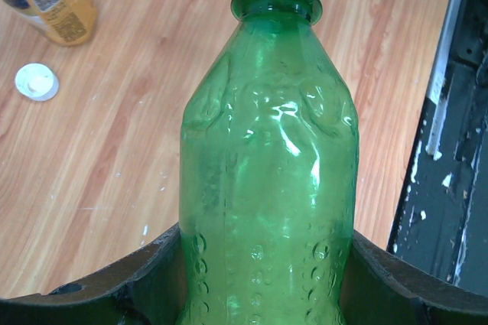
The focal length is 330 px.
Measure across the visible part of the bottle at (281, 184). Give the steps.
Physical size ≈ 5.4 cm
Opposite edges: (179, 180), (355, 187)
Apparent size = sqrt((355 - 179)^2 + (187 - 180)^2) = 176 px
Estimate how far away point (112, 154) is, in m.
0.289
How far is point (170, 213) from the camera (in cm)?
28.8
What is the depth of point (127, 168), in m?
0.289
